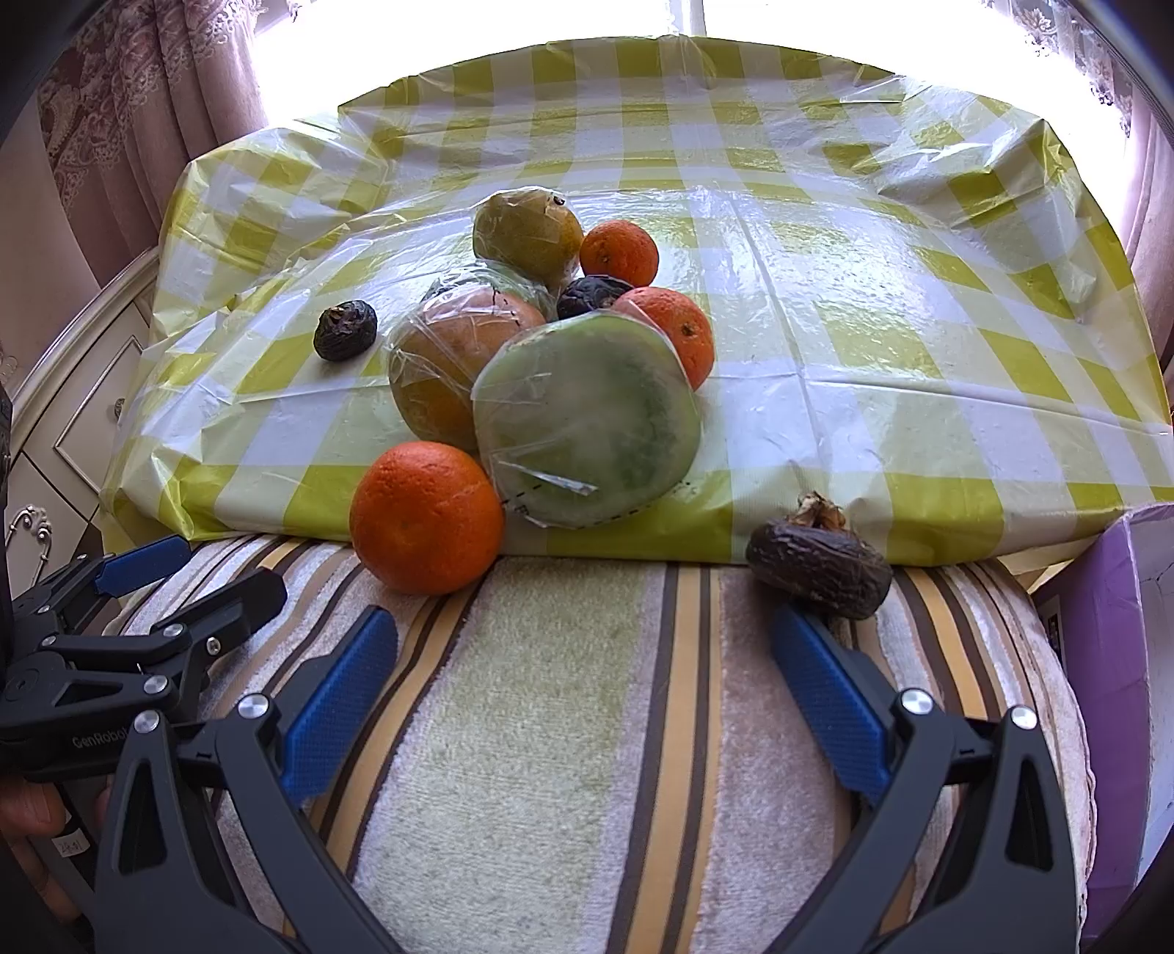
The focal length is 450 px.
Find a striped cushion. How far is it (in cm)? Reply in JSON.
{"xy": [585, 759], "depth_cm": 8.0}
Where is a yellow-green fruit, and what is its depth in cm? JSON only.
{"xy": [527, 230], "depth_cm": 18.7}
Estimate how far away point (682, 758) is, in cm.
7.8
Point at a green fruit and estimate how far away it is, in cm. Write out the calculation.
Pixel: (585, 412)
Edges: (480, 450), (691, 390)
Span in pixels = sqrt((691 - 480)^2 + (450 - 390)^2) = 219 px
Real span: about 6.1 cm
Depth = focal length * real span / span in pixels = 450 * 6.1 / 219 = 12.5 cm
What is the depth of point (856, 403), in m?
0.154
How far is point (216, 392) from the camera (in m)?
0.215
